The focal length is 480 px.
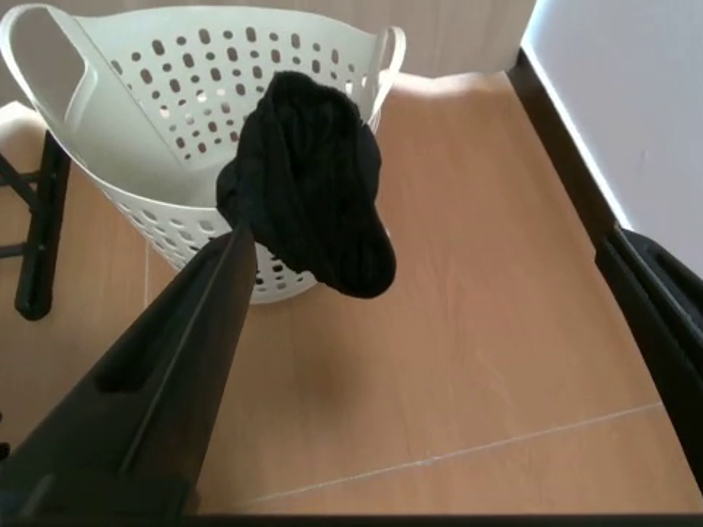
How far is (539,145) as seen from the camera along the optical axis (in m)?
1.055

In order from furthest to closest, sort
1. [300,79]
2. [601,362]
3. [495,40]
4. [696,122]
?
1. [495,40]
2. [601,362]
3. [696,122]
4. [300,79]

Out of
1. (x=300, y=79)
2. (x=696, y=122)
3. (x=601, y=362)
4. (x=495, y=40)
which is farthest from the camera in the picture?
(x=495, y=40)

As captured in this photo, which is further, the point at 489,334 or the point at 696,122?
the point at 489,334

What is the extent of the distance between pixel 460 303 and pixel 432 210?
0.693 feet

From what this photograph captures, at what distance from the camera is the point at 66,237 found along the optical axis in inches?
35.82

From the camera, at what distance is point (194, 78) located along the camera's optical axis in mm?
803

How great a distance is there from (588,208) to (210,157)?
747 millimetres

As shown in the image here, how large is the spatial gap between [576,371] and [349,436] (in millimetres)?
397

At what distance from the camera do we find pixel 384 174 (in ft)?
3.249

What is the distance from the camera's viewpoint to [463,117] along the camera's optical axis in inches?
42.98

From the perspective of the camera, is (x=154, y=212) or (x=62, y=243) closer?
(x=154, y=212)

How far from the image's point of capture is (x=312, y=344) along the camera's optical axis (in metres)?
0.802

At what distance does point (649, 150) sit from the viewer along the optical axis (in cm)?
74.8

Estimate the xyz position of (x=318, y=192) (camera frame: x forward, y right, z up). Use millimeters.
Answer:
(513, -33, 75)

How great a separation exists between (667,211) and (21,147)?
1221 mm

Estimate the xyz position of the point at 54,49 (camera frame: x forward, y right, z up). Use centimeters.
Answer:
(90.2, -53.3, 38.8)

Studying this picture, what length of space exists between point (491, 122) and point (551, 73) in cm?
16.3

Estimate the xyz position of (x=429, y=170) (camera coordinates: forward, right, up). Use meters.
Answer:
(1.004, 0.169, 0.197)

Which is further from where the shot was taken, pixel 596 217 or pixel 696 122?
pixel 596 217

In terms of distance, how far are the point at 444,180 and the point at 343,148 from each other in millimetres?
522

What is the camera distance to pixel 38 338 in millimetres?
808

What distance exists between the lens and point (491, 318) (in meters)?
0.830
